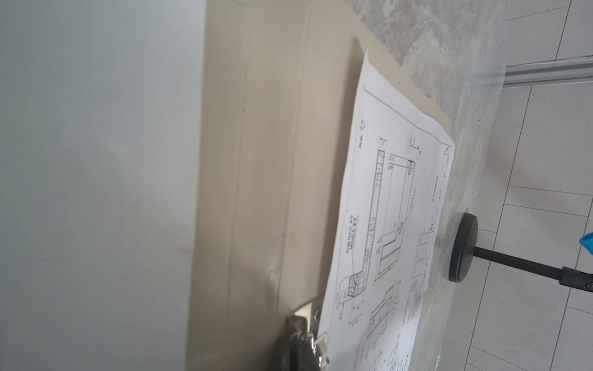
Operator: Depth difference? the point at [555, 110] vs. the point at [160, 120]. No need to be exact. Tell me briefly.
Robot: Around 49 cm, I think.
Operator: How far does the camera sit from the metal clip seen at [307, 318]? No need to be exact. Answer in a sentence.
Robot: It's roughly 10 cm from the lens.
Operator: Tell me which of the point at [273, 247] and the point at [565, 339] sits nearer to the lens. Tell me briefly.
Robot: The point at [273, 247].
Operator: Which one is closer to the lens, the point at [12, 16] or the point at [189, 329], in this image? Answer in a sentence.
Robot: The closer one is the point at [12, 16].
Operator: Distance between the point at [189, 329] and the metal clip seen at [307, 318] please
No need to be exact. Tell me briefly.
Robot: About 5 cm.
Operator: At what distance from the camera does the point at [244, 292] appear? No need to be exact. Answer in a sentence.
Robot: The depth is 8 cm.
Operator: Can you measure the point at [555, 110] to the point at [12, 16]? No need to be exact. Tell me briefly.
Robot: Best guess: 77 cm.
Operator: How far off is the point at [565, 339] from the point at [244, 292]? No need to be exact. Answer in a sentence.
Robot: The distance is about 68 cm.
